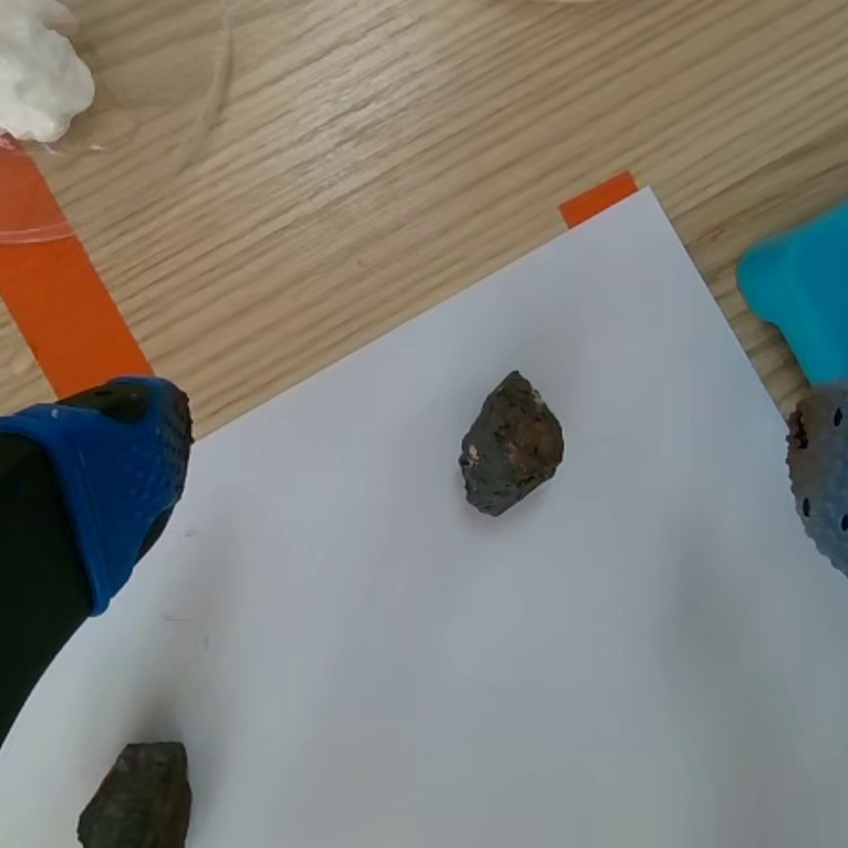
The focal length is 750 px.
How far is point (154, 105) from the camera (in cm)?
16.4
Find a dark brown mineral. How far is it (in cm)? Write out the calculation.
Position in the image: (512, 440)
Edge pixels: (475, 418), (541, 484)
Size in the image = √((541 - 475)² + (484 - 418)²) = 93 px
Real size ≈ 1.8 cm
Depth = focal length · real size / size in the image = 750 · 1.8 / 93 = 14.5 cm
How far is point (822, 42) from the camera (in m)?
0.18
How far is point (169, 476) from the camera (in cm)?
10.4
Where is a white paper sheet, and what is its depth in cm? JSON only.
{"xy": [608, 699], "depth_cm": 16.3}
